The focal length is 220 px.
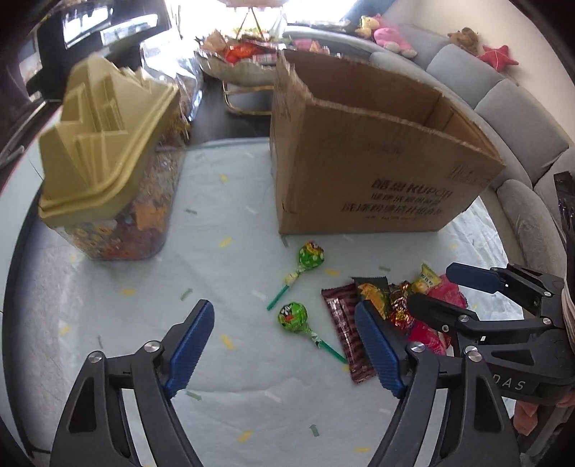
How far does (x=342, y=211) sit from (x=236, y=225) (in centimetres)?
11.0

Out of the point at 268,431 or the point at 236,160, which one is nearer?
the point at 268,431

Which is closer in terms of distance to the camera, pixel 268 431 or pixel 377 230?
pixel 268 431

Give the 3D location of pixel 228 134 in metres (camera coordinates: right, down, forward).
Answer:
(-0.088, -0.173, 0.311)

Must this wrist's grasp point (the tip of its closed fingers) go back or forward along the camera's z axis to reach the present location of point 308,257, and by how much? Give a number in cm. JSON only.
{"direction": "forward", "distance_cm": 7.1}

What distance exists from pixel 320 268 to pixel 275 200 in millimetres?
87

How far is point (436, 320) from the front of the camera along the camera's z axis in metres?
0.103

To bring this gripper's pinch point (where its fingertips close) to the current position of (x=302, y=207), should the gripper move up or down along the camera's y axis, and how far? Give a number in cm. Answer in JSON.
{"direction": "up", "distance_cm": 6.6}

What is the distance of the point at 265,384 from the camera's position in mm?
161

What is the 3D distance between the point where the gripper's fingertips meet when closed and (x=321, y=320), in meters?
0.080

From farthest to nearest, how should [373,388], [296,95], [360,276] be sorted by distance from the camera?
[360,276] > [373,388] > [296,95]

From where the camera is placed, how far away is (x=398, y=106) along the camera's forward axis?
224 millimetres

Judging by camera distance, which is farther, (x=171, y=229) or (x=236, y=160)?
(x=236, y=160)

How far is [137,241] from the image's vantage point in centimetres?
18.0

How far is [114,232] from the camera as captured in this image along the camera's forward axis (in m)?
0.157

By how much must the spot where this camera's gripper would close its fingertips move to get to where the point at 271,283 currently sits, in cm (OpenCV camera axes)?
(-1.2, 0.2, 7.4)

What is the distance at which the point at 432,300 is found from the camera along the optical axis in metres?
0.112

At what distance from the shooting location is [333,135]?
4.63 inches

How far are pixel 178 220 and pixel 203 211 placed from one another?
0.032 meters

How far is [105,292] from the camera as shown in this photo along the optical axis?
6.86 inches

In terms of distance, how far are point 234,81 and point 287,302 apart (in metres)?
0.336

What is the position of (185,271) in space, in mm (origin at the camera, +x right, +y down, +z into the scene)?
(-97, 27, 200)

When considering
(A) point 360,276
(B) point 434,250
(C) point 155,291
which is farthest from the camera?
(B) point 434,250

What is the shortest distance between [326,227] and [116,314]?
0.774ft

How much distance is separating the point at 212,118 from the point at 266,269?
0.302m

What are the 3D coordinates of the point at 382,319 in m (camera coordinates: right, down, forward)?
(0.044, 0.034, 0.089)

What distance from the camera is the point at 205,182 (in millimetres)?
254
